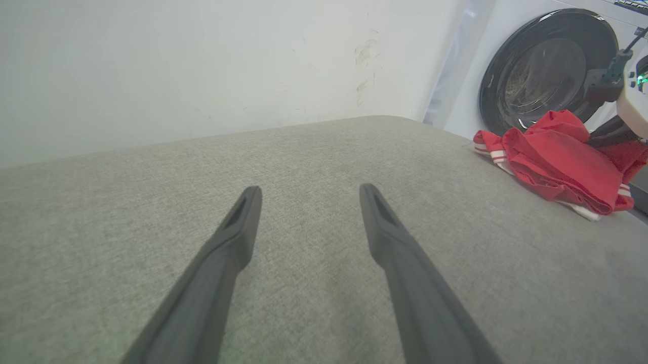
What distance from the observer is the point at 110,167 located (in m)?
0.205

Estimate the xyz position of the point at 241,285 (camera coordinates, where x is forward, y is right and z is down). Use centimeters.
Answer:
(12.6, -4.2, 5.8)

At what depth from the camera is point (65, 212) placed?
0.149 metres

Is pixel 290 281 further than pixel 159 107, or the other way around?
pixel 159 107

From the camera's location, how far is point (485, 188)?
11.11 inches

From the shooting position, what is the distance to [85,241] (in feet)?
0.432

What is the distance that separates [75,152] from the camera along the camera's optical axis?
345 millimetres

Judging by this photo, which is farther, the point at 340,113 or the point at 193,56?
the point at 340,113

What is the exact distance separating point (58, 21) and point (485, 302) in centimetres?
51.1

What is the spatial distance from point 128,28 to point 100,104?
11.5cm

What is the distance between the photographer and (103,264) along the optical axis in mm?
122

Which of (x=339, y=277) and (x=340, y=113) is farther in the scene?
(x=340, y=113)

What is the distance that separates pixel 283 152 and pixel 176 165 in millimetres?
104

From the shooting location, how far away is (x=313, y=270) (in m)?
0.142

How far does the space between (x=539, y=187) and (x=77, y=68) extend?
0.617 meters

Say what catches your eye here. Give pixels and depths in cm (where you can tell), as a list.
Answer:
- dark round door (547, 66): 79.6 cm
- garment (562, 157)
- pale wall (202, 66): 41.9 cm

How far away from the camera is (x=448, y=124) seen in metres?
0.941

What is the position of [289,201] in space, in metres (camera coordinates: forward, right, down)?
(0.195, -0.027, 0.023)
